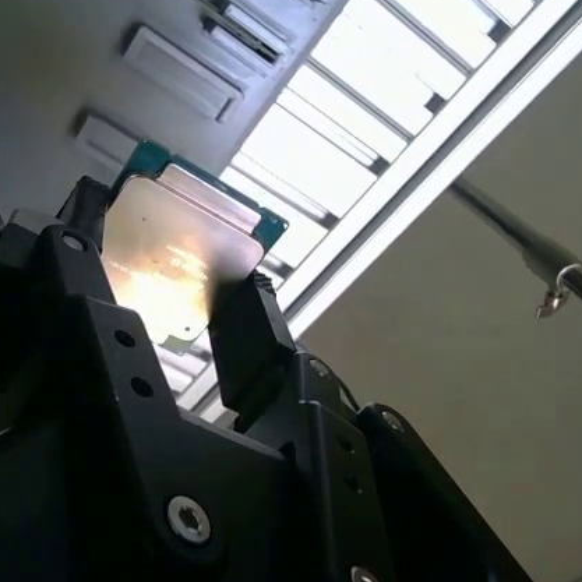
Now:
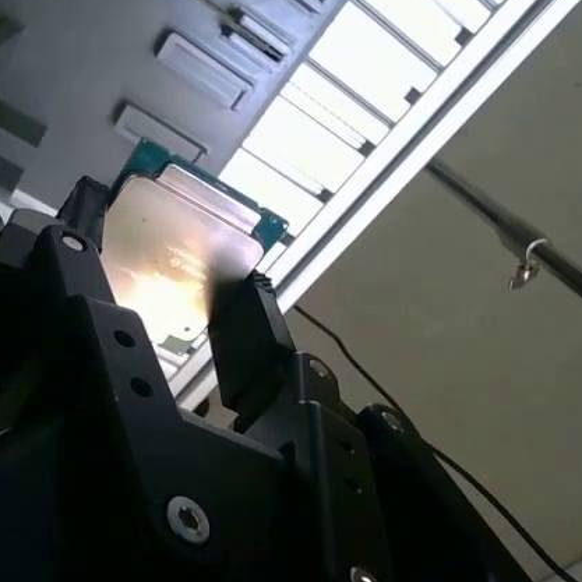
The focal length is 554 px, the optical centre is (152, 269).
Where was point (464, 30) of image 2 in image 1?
[500, 23]
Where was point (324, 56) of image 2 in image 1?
[329, 57]
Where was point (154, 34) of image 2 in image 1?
[119, 29]
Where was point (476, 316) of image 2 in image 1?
[485, 329]
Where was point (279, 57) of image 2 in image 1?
[274, 57]
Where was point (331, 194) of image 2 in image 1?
[340, 218]
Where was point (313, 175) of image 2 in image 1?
[317, 198]
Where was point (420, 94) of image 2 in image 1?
[445, 101]
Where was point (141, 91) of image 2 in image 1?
[106, 98]
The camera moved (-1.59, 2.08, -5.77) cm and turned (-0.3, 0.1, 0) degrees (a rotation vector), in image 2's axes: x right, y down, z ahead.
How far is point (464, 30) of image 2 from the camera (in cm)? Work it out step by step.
Same point in image 1: (500, 23)
Lens distortion: small
With the camera's turn undone = (500, 23) rotated by (0.3, -0.1, 0) degrees = (499, 20)
Disparity in x = 499 - 464 = 35 px
Pixels from centre = 499 - 152 = 347 px
Depth = (focal length × move right - pixels from centre × move ahead) / disparity = (554 × (-1.59) - 347 × (-5.77)) / 35 = (-880.86 - (-2002.19)) / 35 = 1121.33 / 35 = 32.0 cm
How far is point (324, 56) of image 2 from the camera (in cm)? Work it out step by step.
Same point in image 1: (329, 57)
Lens distortion: small
With the camera's turn undone = (329, 57) rotated by (0.3, -0.1, 0) degrees = (328, 54)
Disparity in x = 328 - 324 = 4 px, too small to triangulate
Estimated depth ≈ 32.4 cm
